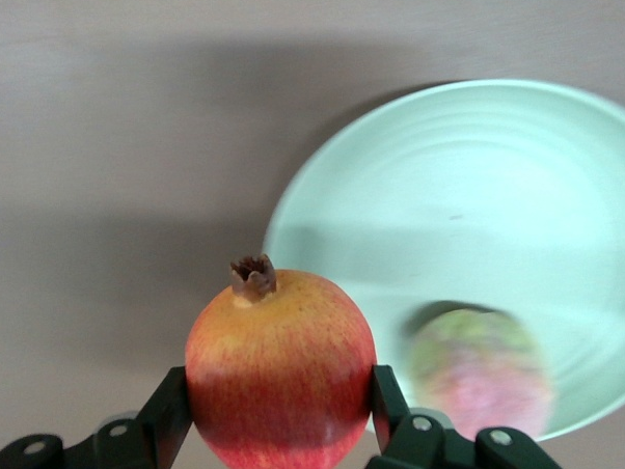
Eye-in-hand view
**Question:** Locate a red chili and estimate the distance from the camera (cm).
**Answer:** not in view

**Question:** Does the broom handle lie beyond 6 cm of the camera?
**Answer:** broom handle not found

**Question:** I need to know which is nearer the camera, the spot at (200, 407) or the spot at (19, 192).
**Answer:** spot at (200, 407)

